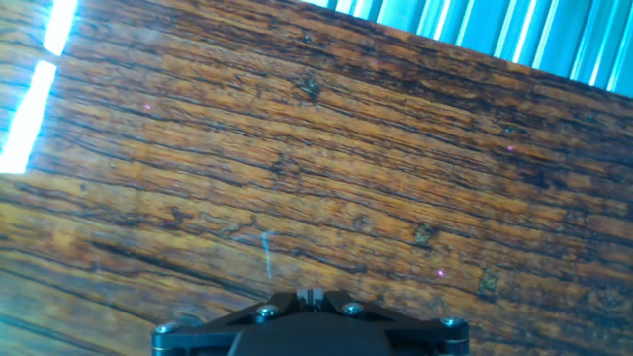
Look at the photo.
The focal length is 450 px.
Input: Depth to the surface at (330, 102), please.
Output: 42 cm.
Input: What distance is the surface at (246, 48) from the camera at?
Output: 41 cm.
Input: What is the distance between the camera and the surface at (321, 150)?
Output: 42 cm.
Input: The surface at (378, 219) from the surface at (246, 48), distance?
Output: 20 cm.
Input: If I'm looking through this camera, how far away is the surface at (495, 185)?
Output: 43 cm.
